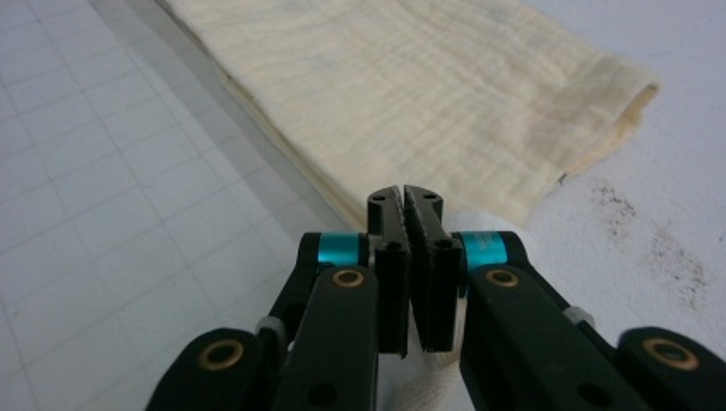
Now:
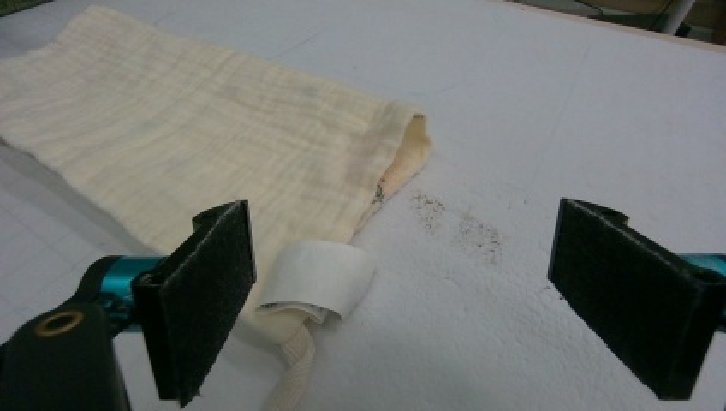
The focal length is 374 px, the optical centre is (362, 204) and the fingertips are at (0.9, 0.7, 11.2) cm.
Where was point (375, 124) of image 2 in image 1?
[578, 81]
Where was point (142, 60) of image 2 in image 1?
out of view
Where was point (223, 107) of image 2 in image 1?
[384, 6]
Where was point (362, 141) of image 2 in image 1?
[556, 99]
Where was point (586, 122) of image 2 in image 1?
out of view
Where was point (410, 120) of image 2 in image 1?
[641, 90]
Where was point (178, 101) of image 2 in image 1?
out of view
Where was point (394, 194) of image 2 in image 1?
[574, 177]
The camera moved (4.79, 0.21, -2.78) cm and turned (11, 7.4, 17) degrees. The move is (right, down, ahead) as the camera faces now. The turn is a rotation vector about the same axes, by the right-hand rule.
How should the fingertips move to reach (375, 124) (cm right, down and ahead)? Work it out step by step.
Match in image 1: (578, 81)
Lens distortion: small
With the camera's turn undone = (578, 81) rotated by (-11, -7.4, -17) degrees = (479, 116)
Shift in x = 479 - 375 = 104 px
Pixels from centre = 479 - 362 = 117 px
Depth = (focal length * move right - pixels from centre * move ahead) / shift = (374 * 4.79 - 117 * (-2.78)) / 104 = (1791.46 - (-325.26)) / 104 = 2116.72 / 104 = 20.4 cm
Right of the camera = (x - centre x) * depth / focal length = (375 - 362) * 20.4 / 374 = 0.7 cm
Down from the camera = (y - centre y) * depth / focal length = (124 - 204) * 20.4 / 374 = -4.4 cm
Offset = (right, down, depth) - fingertips = (0.7, -4.4, 20.4) - (0.9, 0.7, 11.2) = (-0.2, -5.1, 9.2) cm
Between the fingers? no
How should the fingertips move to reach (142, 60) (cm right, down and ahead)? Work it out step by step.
Match in image 1: out of view, so can't triangulate
Estimated depth ≈ 25.8 cm
Right of the camera ≈ -15.3 cm
Down from the camera ≈ -10.1 cm
Offset = (right, down, depth) - fingertips = (-15.3, -10.1, 25.8) - (0.9, 0.7, 11.2) = (-16.2, -10.8, 14.6) cm
Between the fingers? no
